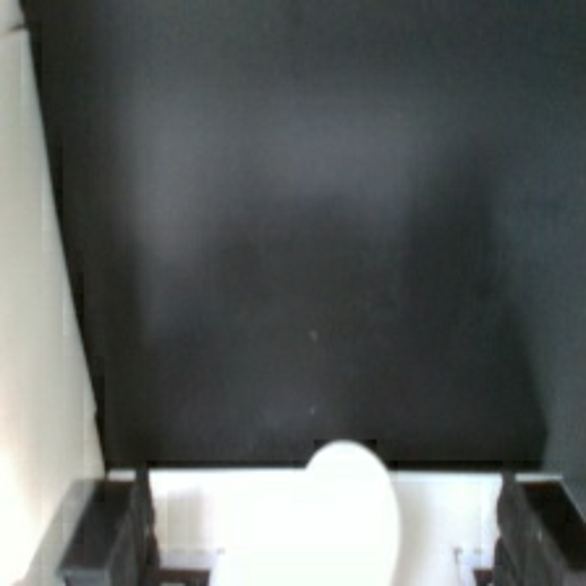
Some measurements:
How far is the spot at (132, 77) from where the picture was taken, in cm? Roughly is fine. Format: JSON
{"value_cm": 8}
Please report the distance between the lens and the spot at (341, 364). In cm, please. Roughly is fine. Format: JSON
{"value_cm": 10}
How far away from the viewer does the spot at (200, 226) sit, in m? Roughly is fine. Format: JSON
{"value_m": 0.09}
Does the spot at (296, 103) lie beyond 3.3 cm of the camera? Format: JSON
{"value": true}
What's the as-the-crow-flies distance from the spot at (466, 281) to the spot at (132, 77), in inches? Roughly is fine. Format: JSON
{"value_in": 3}
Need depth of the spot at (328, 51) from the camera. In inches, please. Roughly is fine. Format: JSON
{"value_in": 3}
